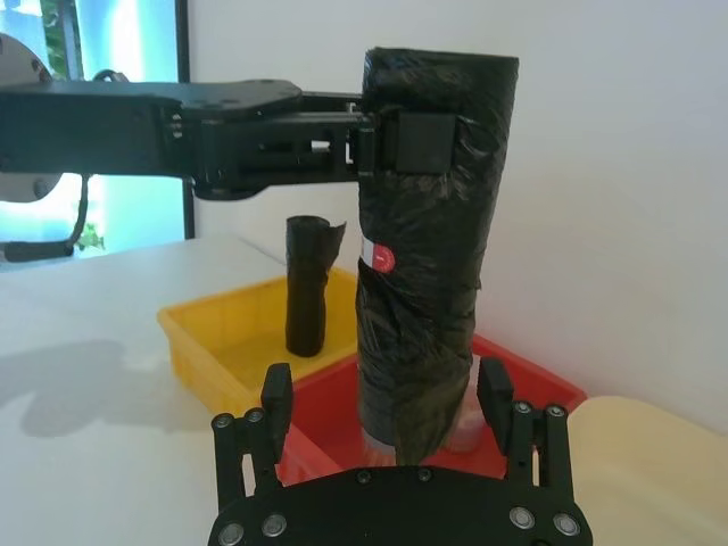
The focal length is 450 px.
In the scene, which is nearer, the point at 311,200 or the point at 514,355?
the point at 514,355

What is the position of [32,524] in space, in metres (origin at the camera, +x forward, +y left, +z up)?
(0.315, 0.236, -0.178)

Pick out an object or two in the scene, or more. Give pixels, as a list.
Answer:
- garbage bag (421, 319)

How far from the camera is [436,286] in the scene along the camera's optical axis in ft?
0.569

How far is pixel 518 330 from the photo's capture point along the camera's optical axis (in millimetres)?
495

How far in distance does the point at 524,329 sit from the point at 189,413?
13.98 inches

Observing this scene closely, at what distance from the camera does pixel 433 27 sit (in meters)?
0.493

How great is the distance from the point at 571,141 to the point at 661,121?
72mm

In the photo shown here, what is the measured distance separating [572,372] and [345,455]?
0.245m

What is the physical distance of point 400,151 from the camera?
15.0 centimetres

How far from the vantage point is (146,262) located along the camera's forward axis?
2.240ft

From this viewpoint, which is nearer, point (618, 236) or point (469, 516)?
point (469, 516)

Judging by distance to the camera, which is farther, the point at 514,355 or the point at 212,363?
the point at 514,355

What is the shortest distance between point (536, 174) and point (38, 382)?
537 mm

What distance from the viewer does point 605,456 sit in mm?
398

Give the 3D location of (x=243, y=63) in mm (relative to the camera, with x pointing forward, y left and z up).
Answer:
(768, 211, 364)

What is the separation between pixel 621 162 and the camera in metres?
0.383

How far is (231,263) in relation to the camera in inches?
27.69
